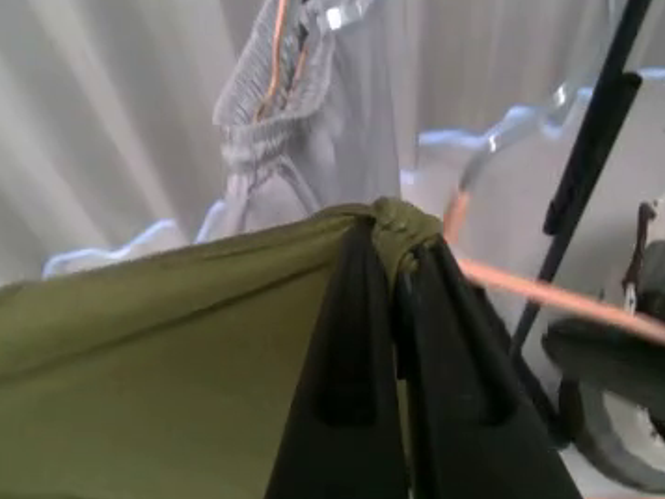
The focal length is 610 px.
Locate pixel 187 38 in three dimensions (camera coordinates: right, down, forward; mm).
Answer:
(-266, -386, 1101)

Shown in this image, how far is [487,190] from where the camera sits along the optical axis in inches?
59.37

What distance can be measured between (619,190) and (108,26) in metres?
1.211

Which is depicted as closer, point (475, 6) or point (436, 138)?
point (475, 6)

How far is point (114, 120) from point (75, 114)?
2.84 inches

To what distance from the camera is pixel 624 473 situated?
3.353 ft

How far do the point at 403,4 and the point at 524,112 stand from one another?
1.821 ft

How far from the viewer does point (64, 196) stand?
50.97 inches

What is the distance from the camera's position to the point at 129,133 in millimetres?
1225

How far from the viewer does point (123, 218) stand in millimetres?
1416

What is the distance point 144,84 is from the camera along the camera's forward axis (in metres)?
1.146

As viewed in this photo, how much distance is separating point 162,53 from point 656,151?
1241 mm

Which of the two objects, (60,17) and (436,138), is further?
(436,138)

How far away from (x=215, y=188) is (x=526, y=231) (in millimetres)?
743

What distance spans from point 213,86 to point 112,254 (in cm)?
52.7

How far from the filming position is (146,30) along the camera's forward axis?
1.059m

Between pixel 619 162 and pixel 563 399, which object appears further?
pixel 619 162

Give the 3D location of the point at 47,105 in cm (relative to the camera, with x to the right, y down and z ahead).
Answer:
(-52.6, -26.6, 110.8)

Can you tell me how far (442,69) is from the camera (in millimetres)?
1352

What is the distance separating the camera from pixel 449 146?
1577mm

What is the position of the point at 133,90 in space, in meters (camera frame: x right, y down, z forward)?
(-0.378, -0.302, 1.143)
